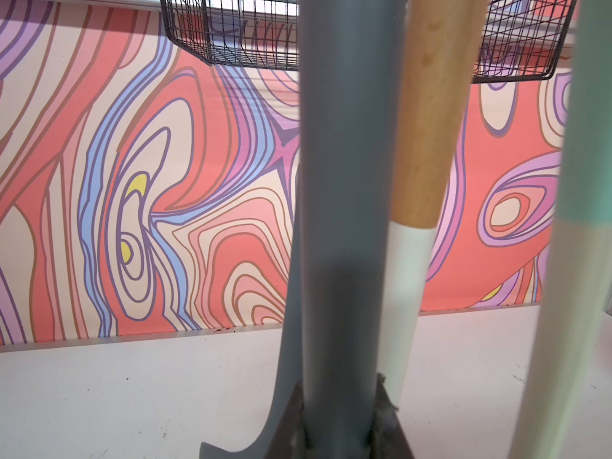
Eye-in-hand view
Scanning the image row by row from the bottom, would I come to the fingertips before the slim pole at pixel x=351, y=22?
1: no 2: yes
2
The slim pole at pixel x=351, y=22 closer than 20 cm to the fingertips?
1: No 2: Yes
2
